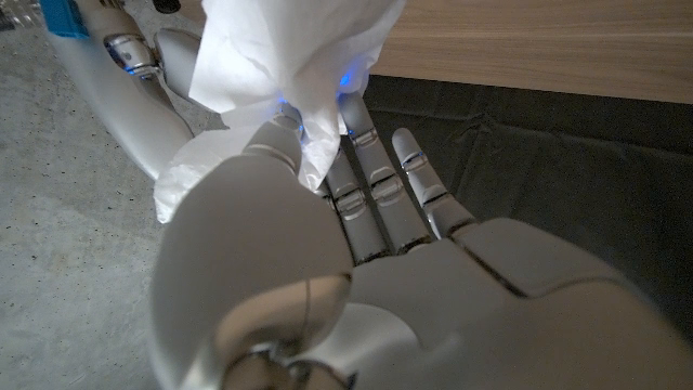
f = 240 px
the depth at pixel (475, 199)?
20.1 inches
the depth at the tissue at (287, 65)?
4.1 inches
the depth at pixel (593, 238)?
15.9 inches
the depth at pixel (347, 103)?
5.1 inches
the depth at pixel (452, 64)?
18.8 inches
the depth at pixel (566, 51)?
13.4 inches
